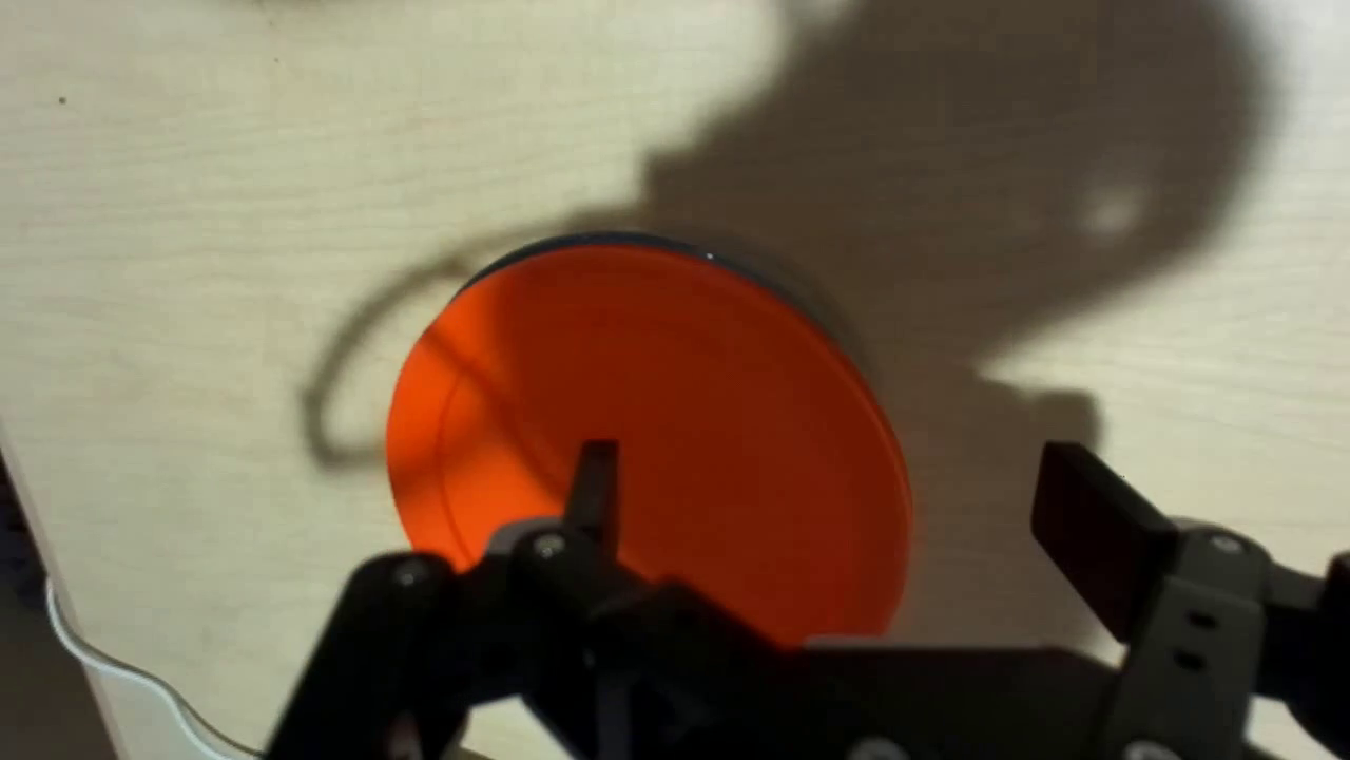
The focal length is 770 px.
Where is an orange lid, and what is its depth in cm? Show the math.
Pixel: (612, 339)
Edges: (403, 368), (907, 484)
Apparent size = √((907 - 403)² + (484 - 368)²) = 517 px
True size ≈ 13.9 cm
Distance = focal length × true size / apparent size = 770 × 13.9 / 517 = 20.7 cm
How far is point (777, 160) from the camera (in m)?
0.25
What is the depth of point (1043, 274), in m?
0.24
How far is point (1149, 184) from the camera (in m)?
0.22
